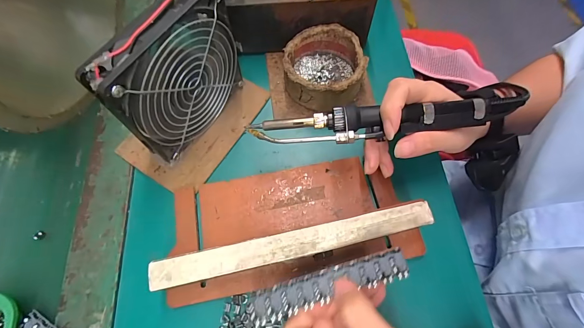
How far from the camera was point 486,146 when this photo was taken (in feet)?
0.909

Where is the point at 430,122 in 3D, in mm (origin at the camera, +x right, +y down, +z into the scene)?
(108, -33, 228)

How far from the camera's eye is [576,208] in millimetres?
195

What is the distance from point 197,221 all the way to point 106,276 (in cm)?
8.7

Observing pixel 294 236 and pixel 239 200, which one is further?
pixel 239 200

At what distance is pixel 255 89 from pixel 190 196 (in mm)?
137

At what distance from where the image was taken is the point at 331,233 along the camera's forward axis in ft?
0.742

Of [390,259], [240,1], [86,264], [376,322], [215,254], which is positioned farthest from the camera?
[240,1]

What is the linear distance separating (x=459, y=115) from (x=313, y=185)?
132 millimetres

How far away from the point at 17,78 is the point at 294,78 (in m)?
0.249

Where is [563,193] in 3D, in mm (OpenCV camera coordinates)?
(190, 21, 205)

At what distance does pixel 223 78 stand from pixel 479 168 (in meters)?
0.259

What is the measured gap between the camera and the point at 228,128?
1.005 feet

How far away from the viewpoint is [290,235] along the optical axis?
227 millimetres

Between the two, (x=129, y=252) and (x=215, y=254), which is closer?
(x=215, y=254)

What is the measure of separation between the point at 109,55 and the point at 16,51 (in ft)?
0.502

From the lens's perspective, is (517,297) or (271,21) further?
(271,21)

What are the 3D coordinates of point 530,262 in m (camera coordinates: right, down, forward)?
(0.169, 0.070, 0.208)

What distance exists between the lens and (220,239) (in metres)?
0.258

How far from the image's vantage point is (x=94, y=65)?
188mm

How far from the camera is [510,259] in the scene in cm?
22.1

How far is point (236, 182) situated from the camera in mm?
276

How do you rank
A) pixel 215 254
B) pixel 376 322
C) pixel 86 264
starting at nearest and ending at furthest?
pixel 376 322
pixel 215 254
pixel 86 264
